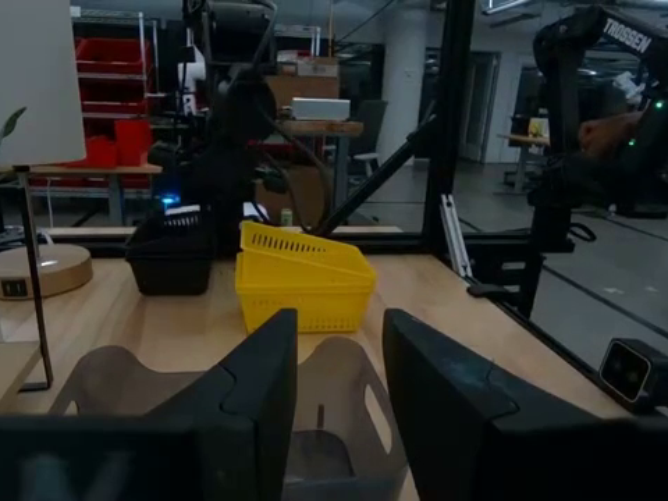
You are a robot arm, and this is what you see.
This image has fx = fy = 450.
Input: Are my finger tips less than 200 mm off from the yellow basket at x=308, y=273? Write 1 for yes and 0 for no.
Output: 0
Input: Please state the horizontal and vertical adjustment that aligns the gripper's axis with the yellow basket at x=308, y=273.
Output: left by 10 mm, down by 133 mm
